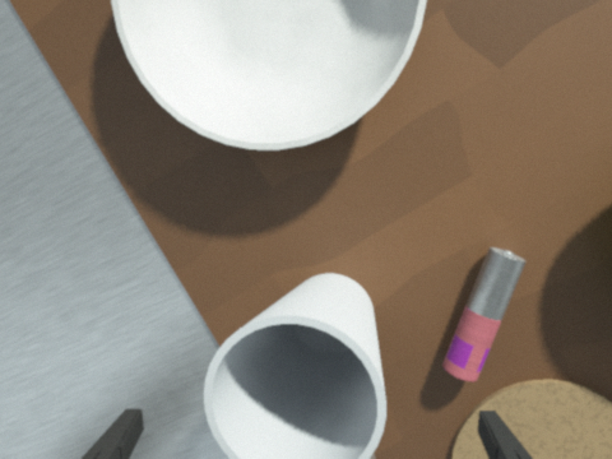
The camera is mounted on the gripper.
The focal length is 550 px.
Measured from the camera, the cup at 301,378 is 26.3 cm away.
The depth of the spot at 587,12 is 24.5 cm.
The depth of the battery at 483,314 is 25.8 cm.
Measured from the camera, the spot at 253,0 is 26.8 cm away.
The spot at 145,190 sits 29.8 cm from the camera.
